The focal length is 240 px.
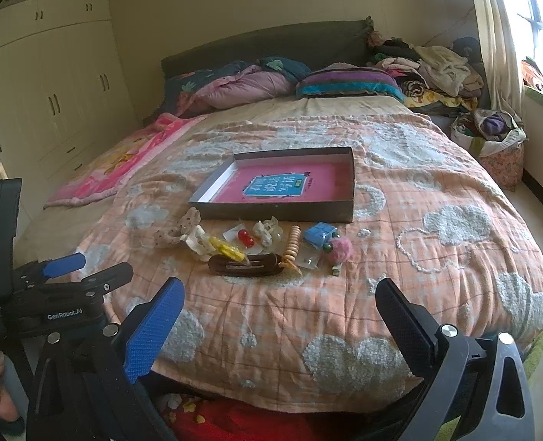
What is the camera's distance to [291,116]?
95.8 centimetres

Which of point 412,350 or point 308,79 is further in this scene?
point 308,79

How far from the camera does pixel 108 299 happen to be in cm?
33.1

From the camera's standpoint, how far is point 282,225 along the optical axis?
391 millimetres

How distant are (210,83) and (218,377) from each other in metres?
1.54

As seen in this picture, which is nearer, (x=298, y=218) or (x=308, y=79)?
(x=298, y=218)

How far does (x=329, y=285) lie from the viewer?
0.29m

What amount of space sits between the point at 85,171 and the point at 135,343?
4.936 feet

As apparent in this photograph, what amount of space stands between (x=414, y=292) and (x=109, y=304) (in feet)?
1.55

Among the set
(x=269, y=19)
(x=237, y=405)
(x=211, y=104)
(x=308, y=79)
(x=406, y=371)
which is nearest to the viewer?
(x=406, y=371)

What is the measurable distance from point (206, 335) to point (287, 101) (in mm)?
1300

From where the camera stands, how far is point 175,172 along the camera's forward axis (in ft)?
2.22

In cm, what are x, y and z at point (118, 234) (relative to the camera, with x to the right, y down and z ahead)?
(-35.8, 3.5, 46.7)

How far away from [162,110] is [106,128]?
129.0cm

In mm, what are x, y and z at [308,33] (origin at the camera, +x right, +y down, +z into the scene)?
(318, -1700, 1618)

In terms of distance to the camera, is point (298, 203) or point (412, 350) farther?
point (298, 203)

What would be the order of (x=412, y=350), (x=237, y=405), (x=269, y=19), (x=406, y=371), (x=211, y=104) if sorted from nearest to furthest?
(x=412, y=350)
(x=406, y=371)
(x=237, y=405)
(x=211, y=104)
(x=269, y=19)

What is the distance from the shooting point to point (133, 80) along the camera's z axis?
2196 mm

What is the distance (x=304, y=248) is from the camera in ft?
1.12

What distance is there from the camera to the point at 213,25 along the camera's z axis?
5.806 feet

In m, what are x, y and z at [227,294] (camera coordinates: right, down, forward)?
(-0.061, 0.102, 0.307)

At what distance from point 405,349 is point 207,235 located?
1.131ft

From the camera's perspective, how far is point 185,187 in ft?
1.85
